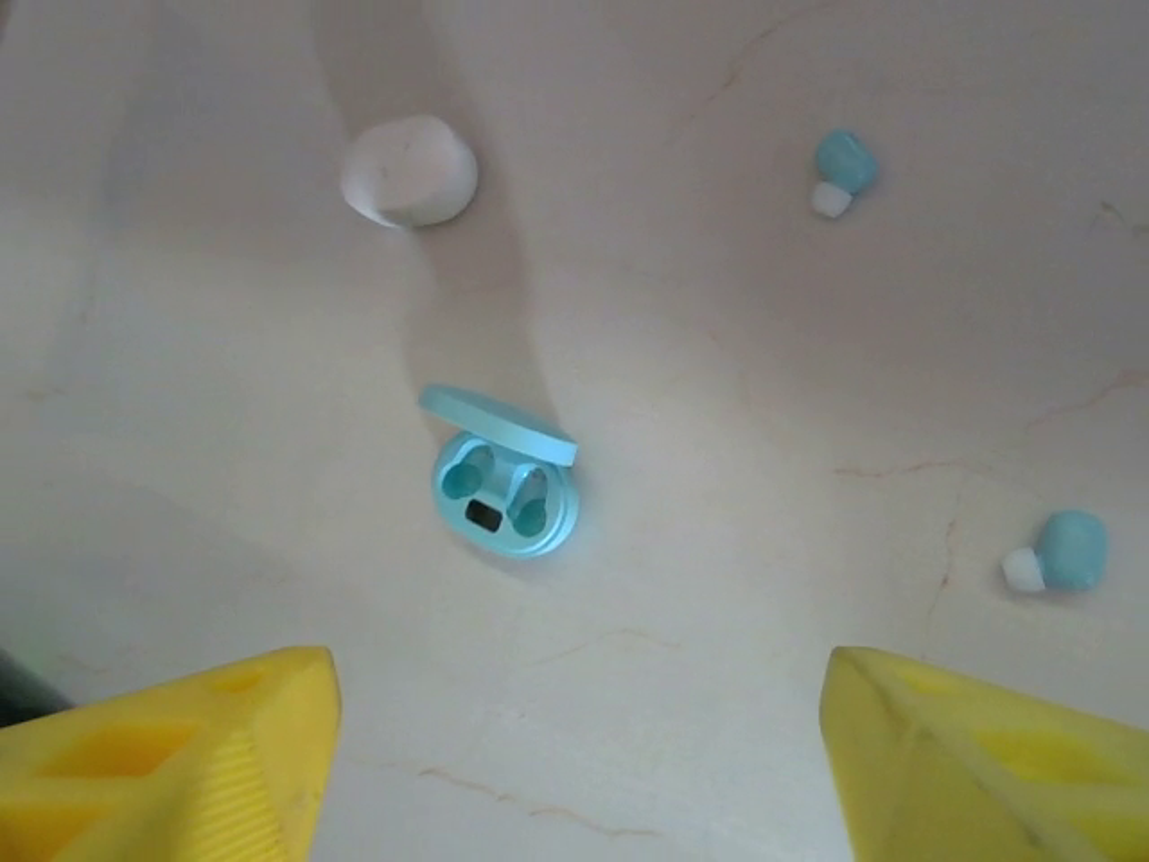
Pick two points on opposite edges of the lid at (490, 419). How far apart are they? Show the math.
True span: about 5.4 cm
Endpoints: (423, 392), (575, 453)
Span in pixels = sqrt((575 - 423)^2 + (453 - 392)^2) = 164 px
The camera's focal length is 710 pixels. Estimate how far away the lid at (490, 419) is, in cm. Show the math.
Depth = focal length * true span / span in pixels = 710 * 5.4 / 164 = 23.4 cm
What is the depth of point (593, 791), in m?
0.24
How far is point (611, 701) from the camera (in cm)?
24.4
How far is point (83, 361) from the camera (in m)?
0.41
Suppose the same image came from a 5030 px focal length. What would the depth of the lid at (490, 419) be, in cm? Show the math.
Depth = focal length * true span / span in pixels = 5030 * 5.4 / 164 = 165.6 cm
